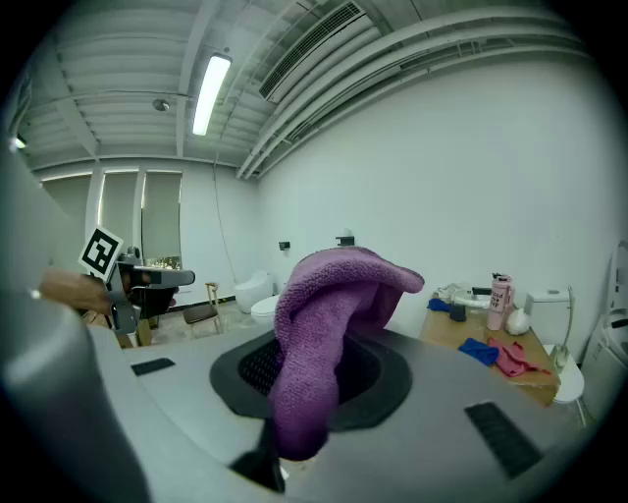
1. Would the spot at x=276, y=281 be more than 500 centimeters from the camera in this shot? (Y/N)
N
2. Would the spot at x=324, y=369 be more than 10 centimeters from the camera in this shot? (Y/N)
N
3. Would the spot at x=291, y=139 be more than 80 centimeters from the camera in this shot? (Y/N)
Y
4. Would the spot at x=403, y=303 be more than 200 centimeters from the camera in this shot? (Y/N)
N
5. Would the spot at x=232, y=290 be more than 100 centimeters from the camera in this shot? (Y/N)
Y
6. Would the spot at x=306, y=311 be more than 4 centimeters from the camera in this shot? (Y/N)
Y
